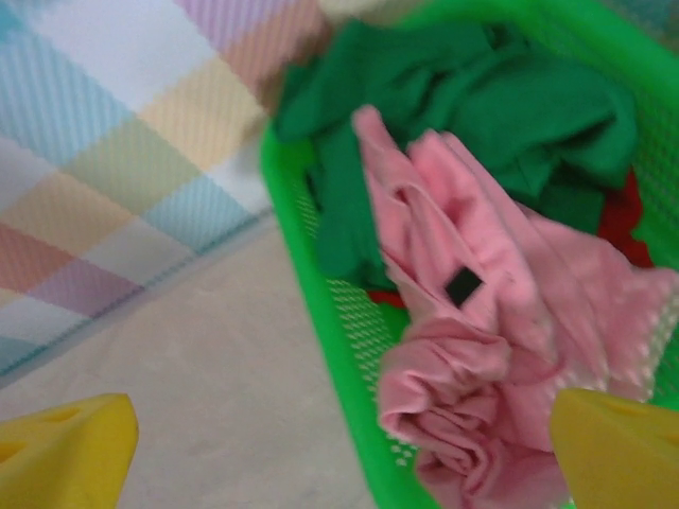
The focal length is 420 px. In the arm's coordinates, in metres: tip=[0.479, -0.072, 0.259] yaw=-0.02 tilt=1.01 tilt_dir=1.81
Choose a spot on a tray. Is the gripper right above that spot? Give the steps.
Tray: at (327, 308)
Spot straight below the gripper: (461, 454)
Gap right in the picture ≈ -0.069 m
Gap up in the picture ≈ 0.089 m
Picture right, in the arm's axes = (cos(yaw), sin(yaw)) = (cos(-0.02), sin(-0.02)) = (1.000, -0.020)
Picture up, in the arm's axes = (-sin(yaw), cos(yaw)) = (0.020, 1.000)
Move = gap right · picture right + gap up · picture up = -0.069 · (1.000, -0.020) + 0.089 · (0.020, 1.000) = (-0.067, 0.090) m
New position = tip + move = (0.479, -0.072) + (-0.067, 0.090) = (0.412, 0.018) m
Distance to move = √((-0.067)² + 0.090²) = 0.112 m
Lined up (within 0.02 m)? 0.112 ≥ 0.02, so no
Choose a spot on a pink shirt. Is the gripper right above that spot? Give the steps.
Pink shirt: at (477, 339)
Spot straight below the gripper: (461, 454)
Gap right in the picture ≈ 0.021 m
Gap up in the picture ≈ 0.058 m
Picture right, in the arm's axes = (cos(yaw), sin(yaw)) = (cos(-0.02), sin(-0.02)) = (1.000, -0.020)
Picture up, in the arm's axes = (-sin(yaw), cos(yaw)) = (0.020, 1.000)
Move = gap right · picture right + gap up · picture up = 0.021 · (1.000, -0.020) + 0.058 · (0.020, 1.000) = (0.022, 0.058) m
New position = tip + move = (0.479, -0.072) + (0.022, 0.058) = (0.501, -0.014) m
Distance to move = √(0.022² + 0.058²) = 0.062 m
Lined up (within 0.02 m)? 0.062 ≥ 0.02, so no
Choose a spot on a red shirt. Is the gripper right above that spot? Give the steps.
Red shirt: at (625, 212)
Spot straight below the gripper: (461, 454)
Gap right in the picture ≈ 0.129 m
Gap up in the picture ≈ 0.149 m
Picture right, in the arm's axes = (cos(yaw), sin(yaw)) = (cos(-0.02), sin(-0.02)) = (1.000, -0.020)
Picture up, in the arm's axes = (-sin(yaw), cos(yaw)) = (0.020, 1.000)
Move = gap right · picture right + gap up · picture up = 0.129 · (1.000, -0.020) + 0.149 · (0.020, 1.000) = (0.132, 0.146) m
New position = tip + move = (0.479, -0.072) + (0.132, 0.146) = (0.611, 0.074) m
Distance to move = √(0.132² + 0.146²) = 0.197 m
Lined up (within 0.02 m)? 0.197 ≥ 0.02, so no
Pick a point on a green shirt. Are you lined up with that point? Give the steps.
Green shirt: at (499, 106)
Spot straight below the gripper: (461, 454)
Gap right in the picture ≈ 0.060 m
Gap up in the picture ≈ 0.186 m
Picture right, in the arm's axes = (cos(yaw), sin(yaw)) = (cos(-0.02), sin(-0.02)) = (1.000, -0.020)
Picture up, in the arm's axes = (-sin(yaw), cos(yaw)) = (0.020, 1.000)
Move = gap right · picture right + gap up · picture up = 0.060 · (1.000, -0.020) + 0.186 · (0.020, 1.000) = (0.064, 0.185) m
New position = tip + move = (0.479, -0.072) + (0.064, 0.185) = (0.543, 0.113) m
Distance to move = √(0.064² + 0.185²) = 0.196 m
Lined up (within 0.02 m)? 0.196 ≥ 0.02, so no
